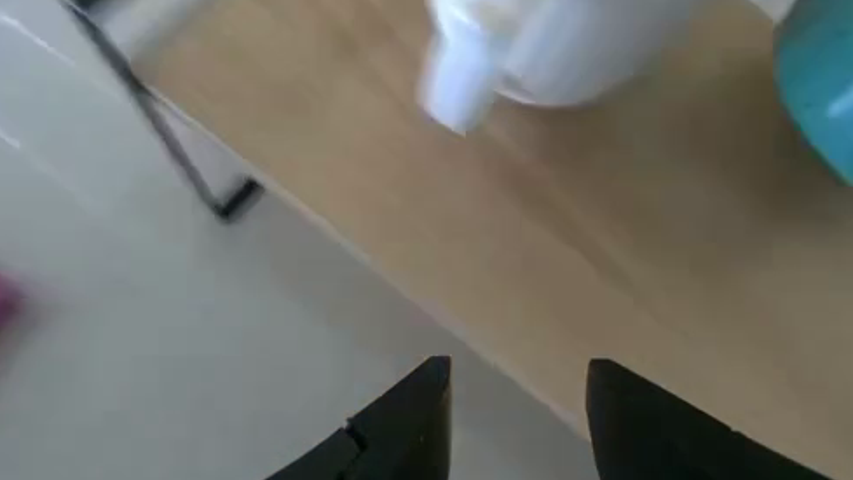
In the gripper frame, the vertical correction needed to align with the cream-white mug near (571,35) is 0.067 m up.
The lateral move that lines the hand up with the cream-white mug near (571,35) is 0.018 m right.
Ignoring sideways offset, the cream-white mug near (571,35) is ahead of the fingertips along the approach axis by 0.075 m.
